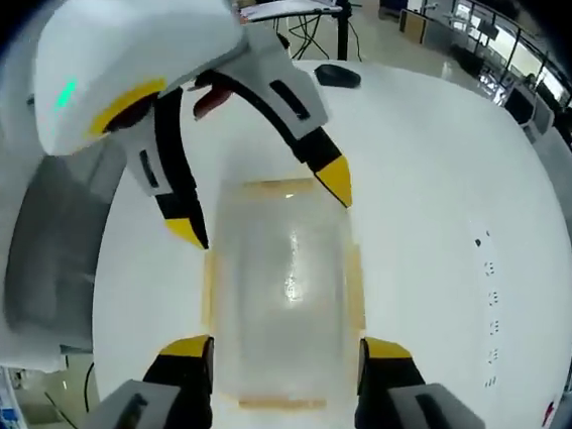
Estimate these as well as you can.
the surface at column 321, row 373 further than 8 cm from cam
yes
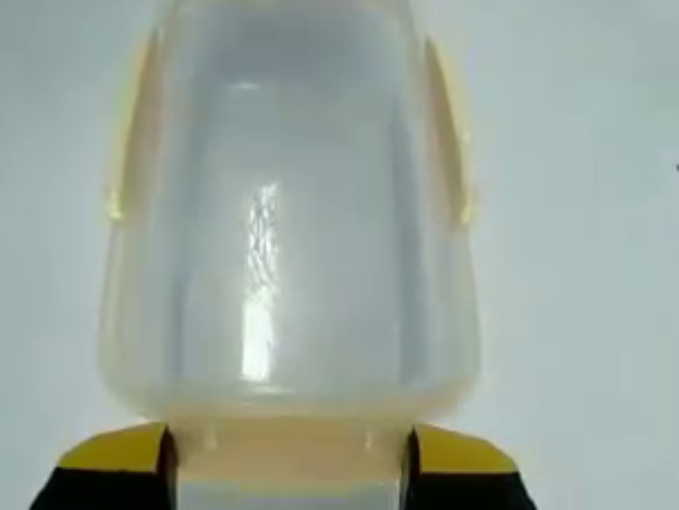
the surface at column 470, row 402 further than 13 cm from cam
yes
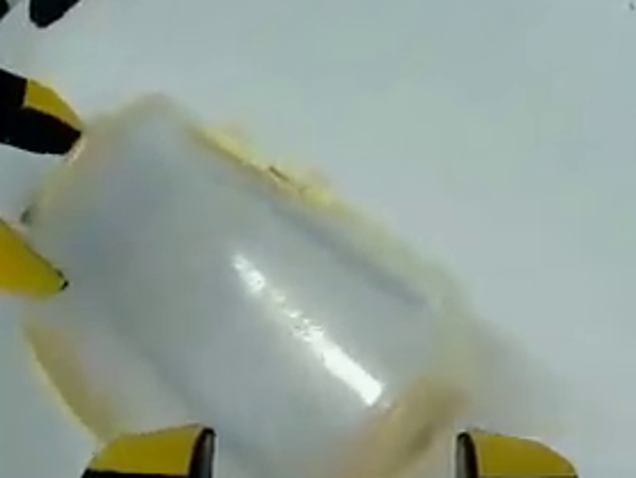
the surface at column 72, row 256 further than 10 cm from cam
yes
